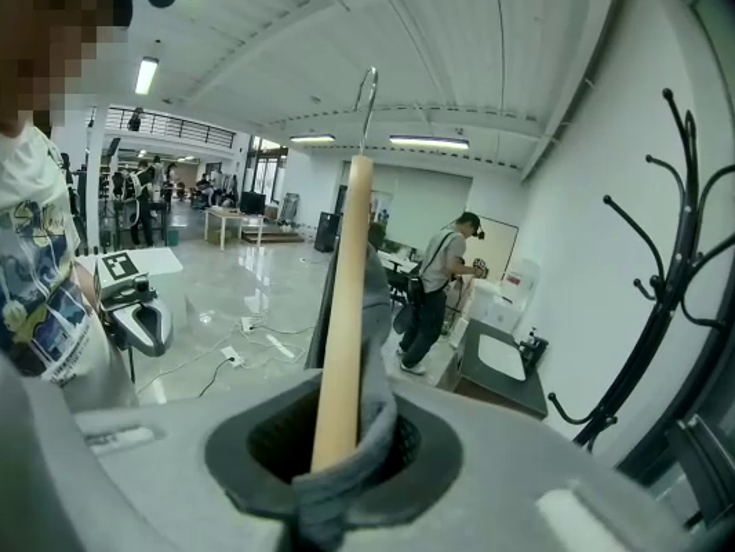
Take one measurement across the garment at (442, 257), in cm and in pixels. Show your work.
True span: about 56.5 cm
Endpoints: (425, 292), (456, 231)
Span in the image = sqrt((456 - 425)^2 + (292 - 231)^2) = 68 px
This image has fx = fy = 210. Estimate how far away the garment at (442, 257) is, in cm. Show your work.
Distance = focal length * true span / span in the image = 210 * 56.5 / 68 = 174.5 cm
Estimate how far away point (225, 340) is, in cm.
168.6
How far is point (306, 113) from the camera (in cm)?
346.2
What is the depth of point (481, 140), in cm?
272.6
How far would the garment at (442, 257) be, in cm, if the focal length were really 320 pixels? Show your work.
Distance = focal length * true span / span in the image = 320 * 56.5 / 68 = 265.9 cm
